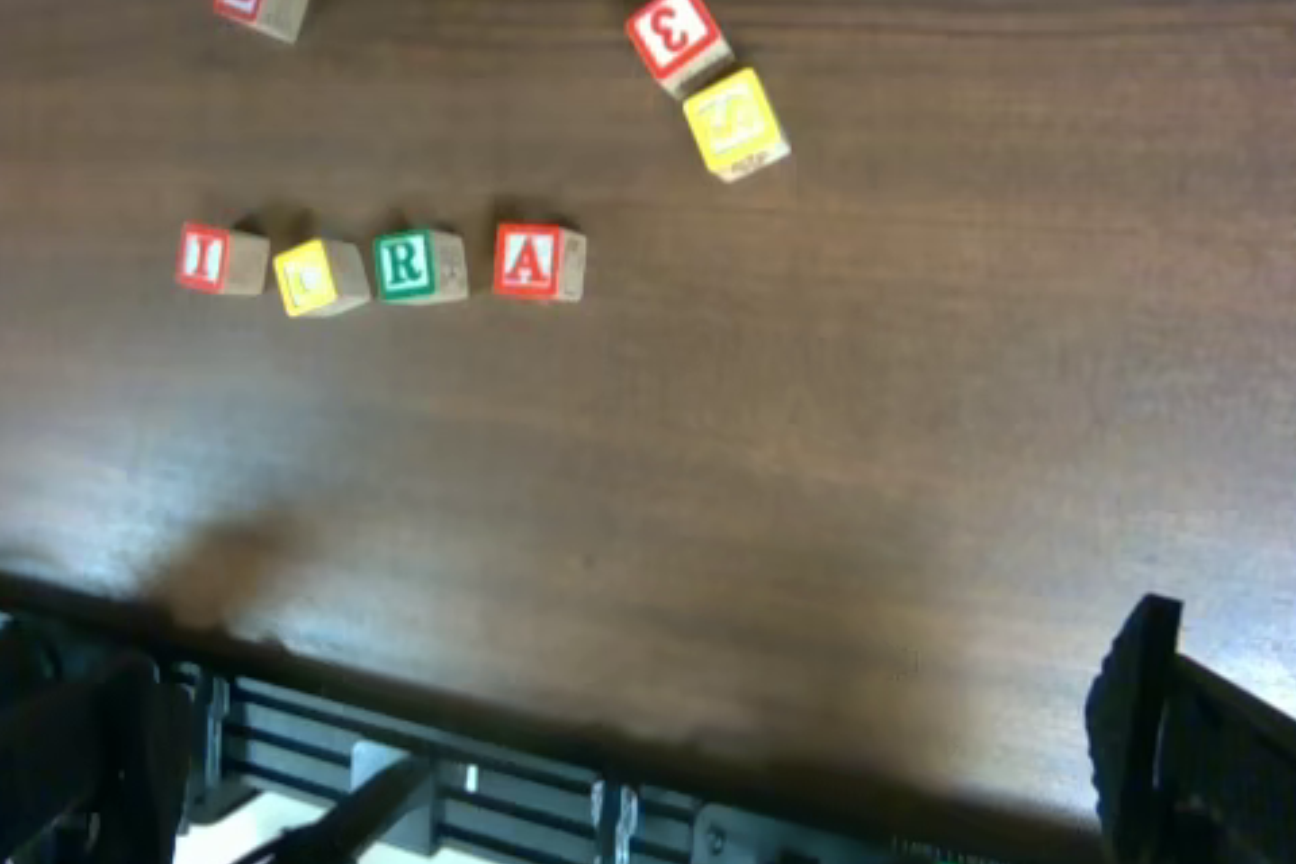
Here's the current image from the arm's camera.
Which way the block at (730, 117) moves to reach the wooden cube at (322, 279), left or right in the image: left.
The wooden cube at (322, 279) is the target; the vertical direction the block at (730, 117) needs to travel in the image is down.
